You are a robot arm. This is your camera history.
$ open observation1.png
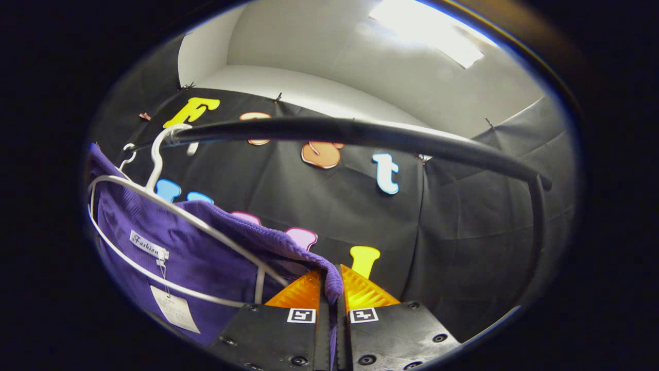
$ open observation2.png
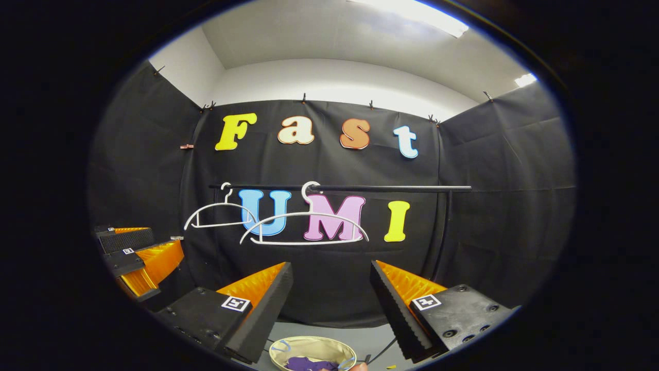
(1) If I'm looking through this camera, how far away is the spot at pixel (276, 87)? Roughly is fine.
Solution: That's 116 cm.
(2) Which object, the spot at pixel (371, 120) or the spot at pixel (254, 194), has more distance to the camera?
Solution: The spot at pixel (371, 120), by depth.
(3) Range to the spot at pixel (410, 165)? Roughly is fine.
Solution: Roughly 105 cm.
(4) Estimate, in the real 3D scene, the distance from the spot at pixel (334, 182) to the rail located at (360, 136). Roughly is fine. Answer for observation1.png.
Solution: Approximately 68 cm.
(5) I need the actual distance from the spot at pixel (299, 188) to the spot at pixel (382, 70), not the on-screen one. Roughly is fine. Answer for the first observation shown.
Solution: I get 160 cm.
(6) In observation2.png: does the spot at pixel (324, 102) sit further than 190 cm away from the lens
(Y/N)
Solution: N
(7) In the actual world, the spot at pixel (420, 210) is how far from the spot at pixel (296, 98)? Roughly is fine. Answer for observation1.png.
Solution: ~135 cm
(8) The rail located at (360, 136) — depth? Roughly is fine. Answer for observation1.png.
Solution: It's about 8 cm away.
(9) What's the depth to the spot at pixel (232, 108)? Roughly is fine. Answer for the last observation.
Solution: Its depth is about 94 cm.
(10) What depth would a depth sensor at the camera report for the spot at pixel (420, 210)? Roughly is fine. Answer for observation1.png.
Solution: About 91 cm from the camera.
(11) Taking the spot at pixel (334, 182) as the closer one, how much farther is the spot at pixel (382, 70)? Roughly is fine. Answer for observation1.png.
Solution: About 44 cm.
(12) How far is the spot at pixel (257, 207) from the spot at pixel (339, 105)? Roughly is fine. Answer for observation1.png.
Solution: The distance is about 125 cm.
